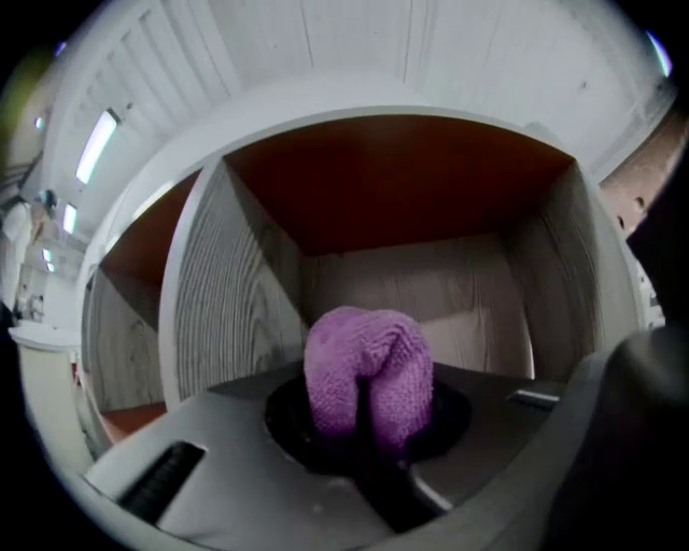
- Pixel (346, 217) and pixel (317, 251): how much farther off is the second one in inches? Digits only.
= 1.6
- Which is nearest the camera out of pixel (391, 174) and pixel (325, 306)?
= pixel (391, 174)
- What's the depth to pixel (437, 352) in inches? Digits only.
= 5.6
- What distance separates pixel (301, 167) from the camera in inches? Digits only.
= 3.1
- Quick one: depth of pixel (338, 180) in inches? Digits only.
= 3.7
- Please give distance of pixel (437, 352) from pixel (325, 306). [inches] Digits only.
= 4.8
